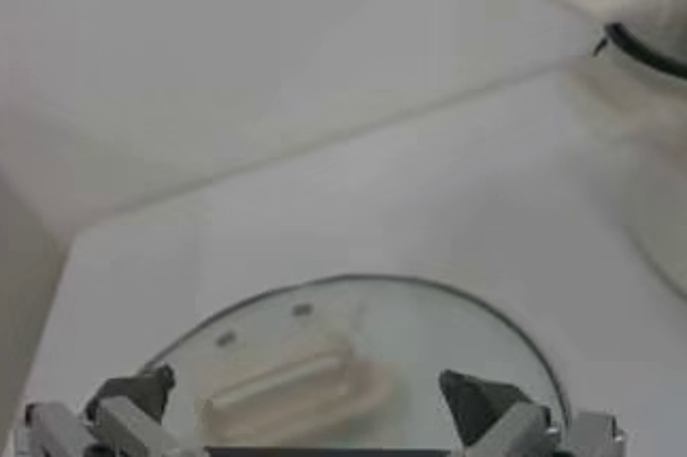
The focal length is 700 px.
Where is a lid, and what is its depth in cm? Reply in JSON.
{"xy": [311, 366], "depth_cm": 37.7}
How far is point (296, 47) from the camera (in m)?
0.648
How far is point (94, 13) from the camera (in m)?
0.619
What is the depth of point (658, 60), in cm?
31.8
